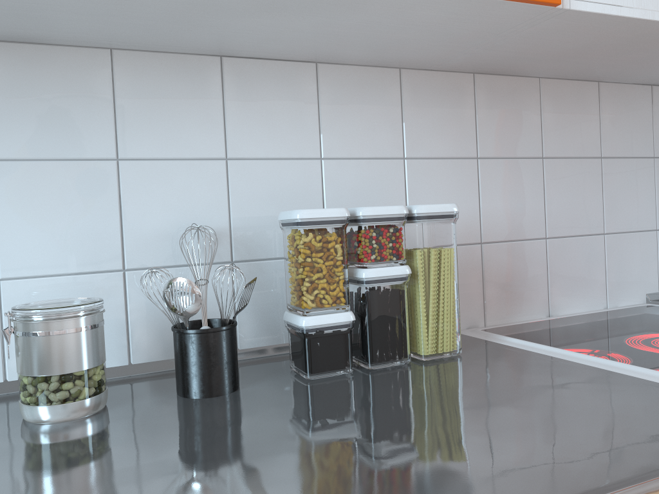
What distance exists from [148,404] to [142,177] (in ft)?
1.26

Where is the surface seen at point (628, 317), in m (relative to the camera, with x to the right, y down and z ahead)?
(0.69, 0.17, 1.24)

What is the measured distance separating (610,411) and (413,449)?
257 mm

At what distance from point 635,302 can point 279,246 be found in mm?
962

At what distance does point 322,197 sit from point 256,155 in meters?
0.15

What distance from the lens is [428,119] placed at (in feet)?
3.92

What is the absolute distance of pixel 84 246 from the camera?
94 centimetres

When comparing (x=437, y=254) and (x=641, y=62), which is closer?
(x=437, y=254)

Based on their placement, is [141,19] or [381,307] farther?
[381,307]

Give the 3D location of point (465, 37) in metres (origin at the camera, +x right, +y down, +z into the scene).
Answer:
(0.27, -0.35, 1.00)

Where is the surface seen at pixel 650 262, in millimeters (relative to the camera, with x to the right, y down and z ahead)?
(864, 55, 1457)

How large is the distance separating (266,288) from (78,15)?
54cm

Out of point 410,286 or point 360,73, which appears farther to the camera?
point 360,73

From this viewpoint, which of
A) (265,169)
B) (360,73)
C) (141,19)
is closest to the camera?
(141,19)

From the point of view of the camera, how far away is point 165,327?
99cm

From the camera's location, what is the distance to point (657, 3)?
96 centimetres

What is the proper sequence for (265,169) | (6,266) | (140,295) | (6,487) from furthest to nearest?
(265,169), (140,295), (6,266), (6,487)

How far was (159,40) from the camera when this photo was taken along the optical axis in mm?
929

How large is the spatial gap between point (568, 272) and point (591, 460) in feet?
2.92

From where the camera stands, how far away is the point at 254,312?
105cm

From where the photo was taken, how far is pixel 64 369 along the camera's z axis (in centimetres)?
73

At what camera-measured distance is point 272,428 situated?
2.20 feet

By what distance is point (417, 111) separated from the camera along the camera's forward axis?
1.18 metres
